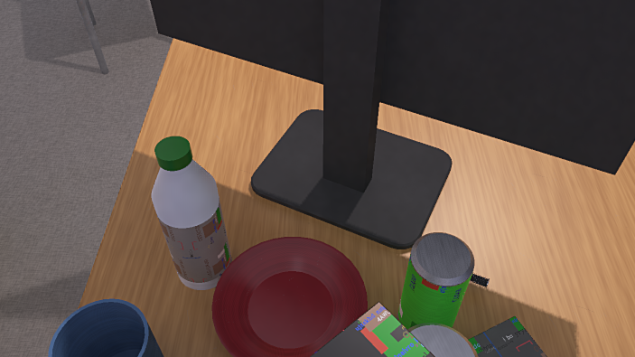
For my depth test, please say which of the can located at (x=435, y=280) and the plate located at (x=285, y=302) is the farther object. That's the plate.
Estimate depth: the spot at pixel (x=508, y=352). Roughly 50.3 cm from the viewpoint.
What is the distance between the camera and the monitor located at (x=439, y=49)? 51.1 cm.
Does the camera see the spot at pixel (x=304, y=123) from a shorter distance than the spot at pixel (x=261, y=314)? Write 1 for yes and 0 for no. 0
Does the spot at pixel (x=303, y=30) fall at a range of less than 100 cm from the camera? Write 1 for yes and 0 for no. 1
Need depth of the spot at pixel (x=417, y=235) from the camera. 62.4 cm from the camera.
